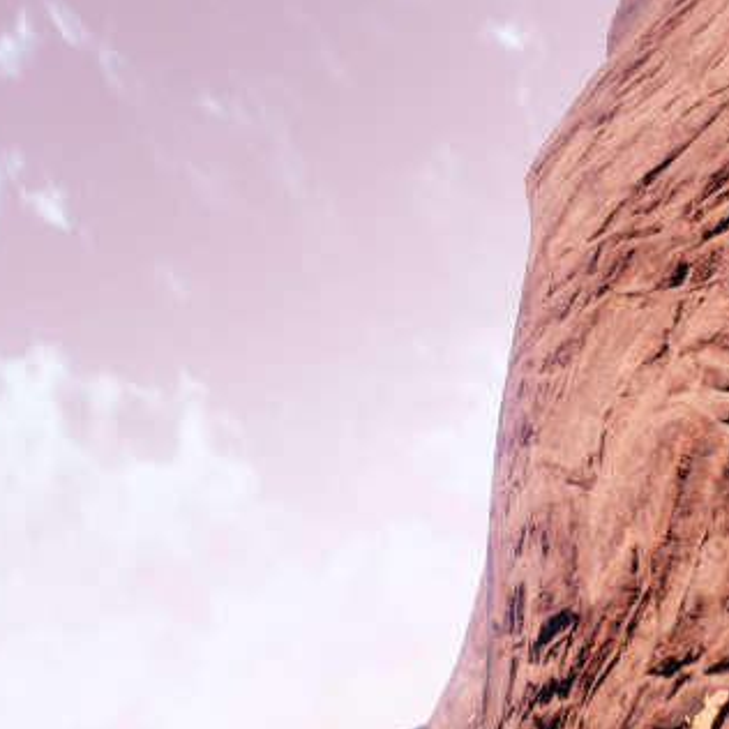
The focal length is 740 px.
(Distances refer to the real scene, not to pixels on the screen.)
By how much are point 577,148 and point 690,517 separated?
6.47 m

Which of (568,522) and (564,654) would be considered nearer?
(564,654)

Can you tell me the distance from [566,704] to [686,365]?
2.20 metres

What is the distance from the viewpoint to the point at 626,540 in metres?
4.62

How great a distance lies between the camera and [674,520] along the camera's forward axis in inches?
166

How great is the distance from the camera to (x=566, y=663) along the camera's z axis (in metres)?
4.86

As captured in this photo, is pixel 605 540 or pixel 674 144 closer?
pixel 605 540

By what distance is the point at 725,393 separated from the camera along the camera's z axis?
413 centimetres

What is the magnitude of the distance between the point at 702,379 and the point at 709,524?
93 centimetres

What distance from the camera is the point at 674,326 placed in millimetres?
4782

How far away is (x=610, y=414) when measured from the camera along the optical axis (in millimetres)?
5169

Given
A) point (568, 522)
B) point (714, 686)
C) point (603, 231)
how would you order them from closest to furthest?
point (714, 686)
point (568, 522)
point (603, 231)

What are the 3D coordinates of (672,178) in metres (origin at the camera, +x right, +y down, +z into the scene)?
(2.74, -1.64, 6.06)

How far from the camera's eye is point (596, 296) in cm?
631

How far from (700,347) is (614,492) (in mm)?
1137

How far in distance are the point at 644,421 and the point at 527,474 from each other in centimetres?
174

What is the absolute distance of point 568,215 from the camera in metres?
8.18

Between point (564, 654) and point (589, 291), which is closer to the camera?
point (564, 654)

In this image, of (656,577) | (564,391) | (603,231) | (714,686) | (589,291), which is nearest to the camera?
(714,686)

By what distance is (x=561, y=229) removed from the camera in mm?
8194

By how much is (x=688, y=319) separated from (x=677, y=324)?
0.11m

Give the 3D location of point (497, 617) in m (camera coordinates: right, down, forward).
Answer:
(1.25, 2.21, 6.73)

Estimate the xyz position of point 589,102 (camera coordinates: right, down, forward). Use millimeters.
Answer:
(3396, -3903, 10279)
